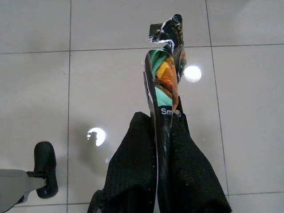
> How much distance separates the camera from the crumpled snack wrapper near (165, 84) in centimeters?
about 8.4 centimeters
> Between the spot at pixel (159, 189) and the spot at pixel (119, 79), which is further from where the shot was taken?
the spot at pixel (119, 79)
> Say the depth of the spot at pixel (98, 47). Use centimeters.
about 70.3 centimeters
> I want to know how far the spot at pixel (86, 113) is from the camera. Use centimeters.
about 67.7 centimeters
